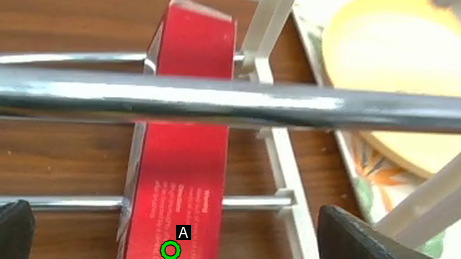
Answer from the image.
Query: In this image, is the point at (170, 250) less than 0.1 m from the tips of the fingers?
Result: Yes.
